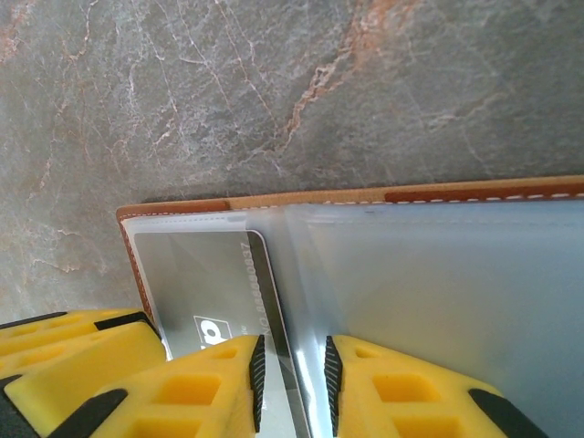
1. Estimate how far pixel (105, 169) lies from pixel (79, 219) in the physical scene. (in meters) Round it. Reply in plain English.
I get 0.04 metres.
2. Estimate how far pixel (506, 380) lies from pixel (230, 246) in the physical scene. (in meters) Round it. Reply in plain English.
I get 0.07 metres.
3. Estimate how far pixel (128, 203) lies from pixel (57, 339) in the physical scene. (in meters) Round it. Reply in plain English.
I get 0.05 metres.
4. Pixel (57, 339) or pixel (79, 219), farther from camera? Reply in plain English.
Pixel (79, 219), it's more distant.
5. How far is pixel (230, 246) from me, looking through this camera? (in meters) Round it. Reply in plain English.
Roughly 0.09 metres.
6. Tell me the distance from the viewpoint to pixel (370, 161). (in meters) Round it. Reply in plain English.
Depth: 0.07 metres.
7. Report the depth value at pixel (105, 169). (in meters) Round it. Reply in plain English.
About 0.13 metres.
